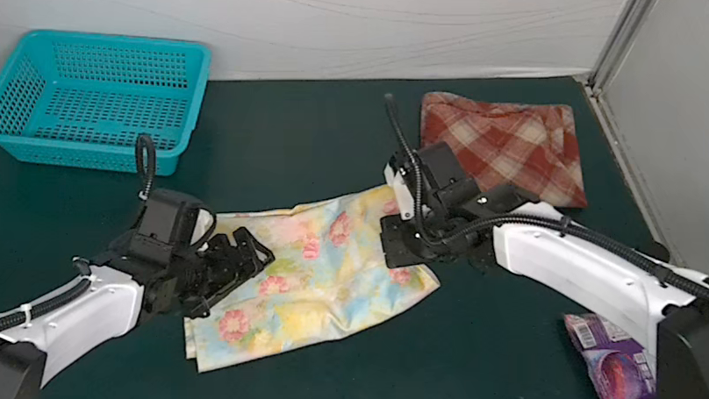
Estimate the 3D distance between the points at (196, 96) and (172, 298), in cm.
43.8
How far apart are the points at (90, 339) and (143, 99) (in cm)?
68.7
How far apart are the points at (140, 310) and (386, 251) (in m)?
0.33
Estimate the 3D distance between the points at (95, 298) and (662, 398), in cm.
47.3
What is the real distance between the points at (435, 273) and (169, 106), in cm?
58.2
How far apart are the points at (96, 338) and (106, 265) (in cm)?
8.8
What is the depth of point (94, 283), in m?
0.59
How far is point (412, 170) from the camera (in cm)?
71.5
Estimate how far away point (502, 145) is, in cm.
110.5
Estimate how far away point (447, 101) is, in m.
1.17
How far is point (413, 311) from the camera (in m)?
0.87
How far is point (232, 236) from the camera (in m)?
0.84
